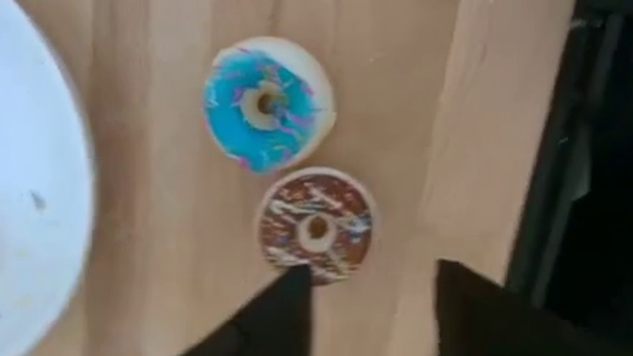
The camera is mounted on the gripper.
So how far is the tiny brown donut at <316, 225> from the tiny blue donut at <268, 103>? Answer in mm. Approx. 52 mm
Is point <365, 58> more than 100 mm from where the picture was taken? Yep
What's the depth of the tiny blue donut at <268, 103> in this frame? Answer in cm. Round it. Approx. 17 cm
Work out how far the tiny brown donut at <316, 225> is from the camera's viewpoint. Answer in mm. Approx. 187 mm
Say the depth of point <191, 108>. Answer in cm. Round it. Approx. 19 cm
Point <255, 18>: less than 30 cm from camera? Yep
